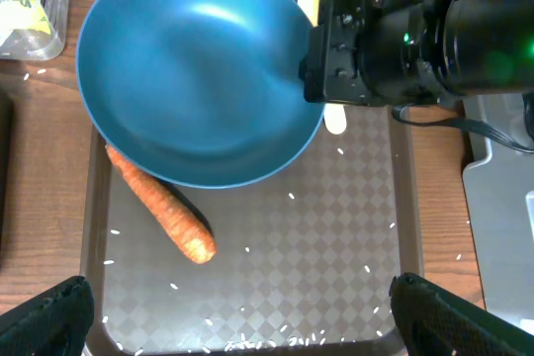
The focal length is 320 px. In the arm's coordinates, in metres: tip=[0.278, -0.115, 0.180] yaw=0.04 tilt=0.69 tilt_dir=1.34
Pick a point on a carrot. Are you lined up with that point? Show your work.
Carrot: at (190, 235)
Spot straight below the gripper: (193, 261)
Offset right in the image: about -0.003 m
Offset up in the image: about 0.019 m
Image right, in the arm's axes = (cos(yaw), sin(yaw)) = (cos(0.04), sin(0.04)) = (0.999, 0.040)
Image up, in the arm's axes = (-sin(yaw), cos(yaw)) = (-0.040, 0.999)
Move = offset right * image right + offset up * image up = -0.003 * (0.999, 0.040) + 0.019 * (-0.040, 0.999) = (-0.004, 0.019) m
Target = tip + move = (0.278, -0.115) + (-0.004, 0.019) = (0.274, -0.096) m
Distance to move = sqrt((-0.004)^2 + 0.019^2) = 0.019 m
Lined up (within 0.02 m)? 0.019 < 0.02, so yes
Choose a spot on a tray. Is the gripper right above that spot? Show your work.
Tray: at (314, 228)
Spot straight below the gripper: (193, 261)
Offset right in the image: about 0.113 m
Offset up in the image: about 0.028 m
Image right, in the arm's axes = (cos(yaw), sin(yaw)) = (cos(0.04), sin(0.04)) = (0.999, 0.040)
Image up, in the arm's axes = (-sin(yaw), cos(yaw)) = (-0.040, 0.999)
Move = offset right * image right + offset up * image up = 0.113 * (0.999, 0.040) + 0.028 * (-0.040, 0.999) = (0.112, 0.032) m
Target = tip + move = (0.278, -0.115) + (0.112, 0.032) = (0.390, -0.083) m
Distance to move = sqrt(0.112^2 + 0.032^2) = 0.116 m
Lined up (within 0.02 m)? 0.116 >= 0.02, so no
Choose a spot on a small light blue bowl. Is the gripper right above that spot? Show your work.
Small light blue bowl: at (192, 85)
Spot straight below the gripper: (193, 261)
Offset right in the image: about -0.006 m
Offset up in the image: about 0.157 m
Image right, in the arm's axes = (cos(yaw), sin(yaw)) = (cos(0.04), sin(0.04)) = (0.999, 0.040)
Image up, in the arm's axes = (-sin(yaw), cos(yaw)) = (-0.040, 0.999)
Move = offset right * image right + offset up * image up = -0.006 * (0.999, 0.040) + 0.157 * (-0.040, 0.999) = (-0.012, 0.157) m
Target = tip + move = (0.278, -0.115) + (-0.012, 0.157) = (0.266, 0.042) m
Distance to move = sqrt((-0.012)^2 + 0.157^2) = 0.157 m
Lined up (within 0.02 m)? 0.157 >= 0.02, so no
